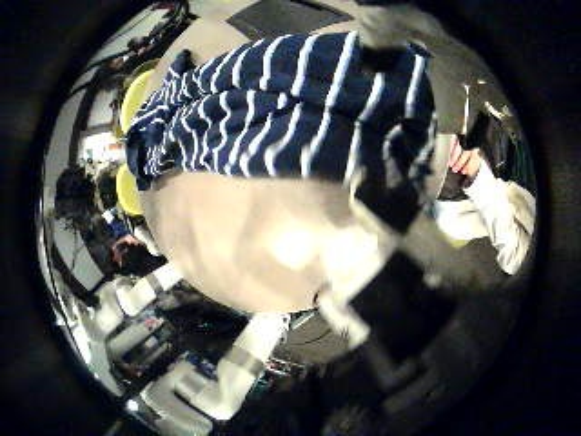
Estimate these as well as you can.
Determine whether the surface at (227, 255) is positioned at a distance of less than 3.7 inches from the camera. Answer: nope
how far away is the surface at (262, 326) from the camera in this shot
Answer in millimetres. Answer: 294
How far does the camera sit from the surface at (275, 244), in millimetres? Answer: 170
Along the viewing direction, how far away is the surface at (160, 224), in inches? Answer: 12.5
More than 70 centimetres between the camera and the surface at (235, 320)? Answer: nope
